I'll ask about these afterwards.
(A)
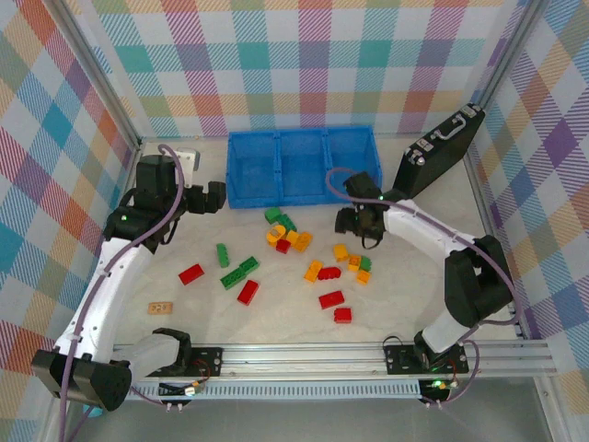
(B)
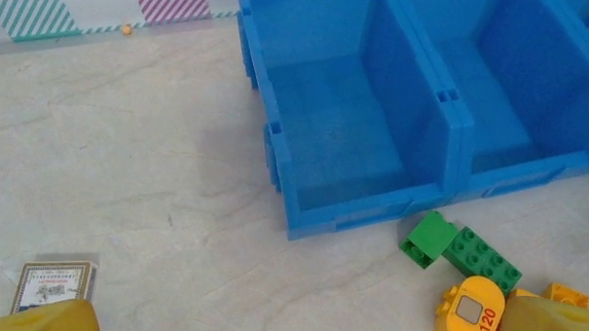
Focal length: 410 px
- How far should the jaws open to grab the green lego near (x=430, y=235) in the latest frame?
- My estimate is 1.3 inches.
